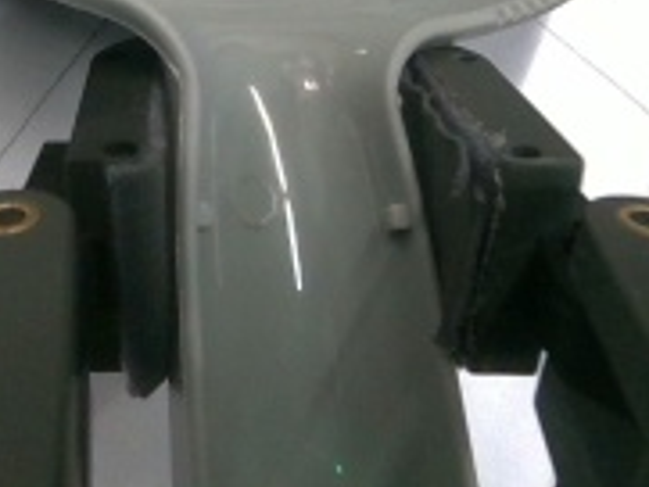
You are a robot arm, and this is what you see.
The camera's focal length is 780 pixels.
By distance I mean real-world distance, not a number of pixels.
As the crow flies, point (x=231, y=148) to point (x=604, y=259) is 44mm.
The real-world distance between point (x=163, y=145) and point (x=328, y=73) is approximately 26mm.
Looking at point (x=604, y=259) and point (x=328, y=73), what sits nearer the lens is point (x=604, y=259).
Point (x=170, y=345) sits 90mm from the camera.
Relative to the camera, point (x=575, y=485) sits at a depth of 83mm.
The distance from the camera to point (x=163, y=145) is 86mm.
